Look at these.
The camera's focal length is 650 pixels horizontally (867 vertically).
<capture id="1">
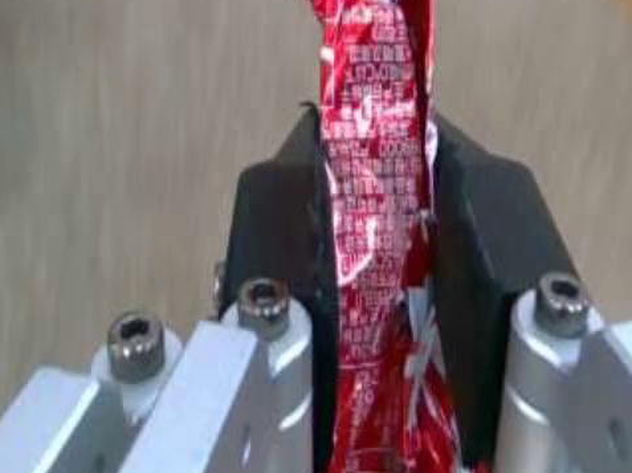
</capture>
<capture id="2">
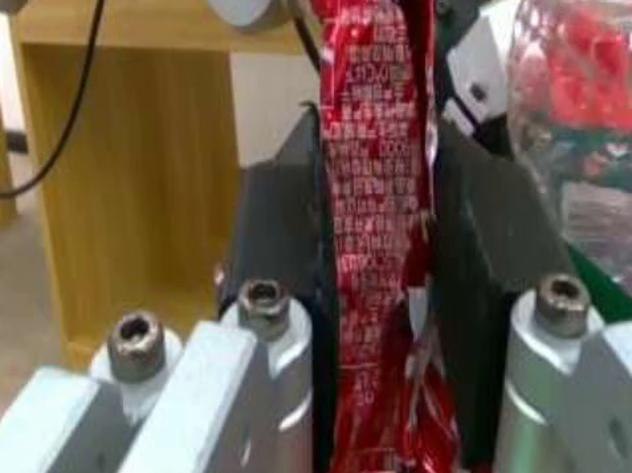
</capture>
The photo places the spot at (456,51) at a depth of 0.206 meters.
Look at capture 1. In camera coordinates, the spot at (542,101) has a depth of 0.533 meters.
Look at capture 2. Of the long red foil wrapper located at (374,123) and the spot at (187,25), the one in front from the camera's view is the long red foil wrapper located at (374,123).
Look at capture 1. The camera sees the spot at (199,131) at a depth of 0.468 meters.
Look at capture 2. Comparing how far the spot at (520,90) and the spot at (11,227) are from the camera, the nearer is the spot at (520,90).
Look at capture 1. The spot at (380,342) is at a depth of 0.120 meters.
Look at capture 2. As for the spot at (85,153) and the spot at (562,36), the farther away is the spot at (85,153).
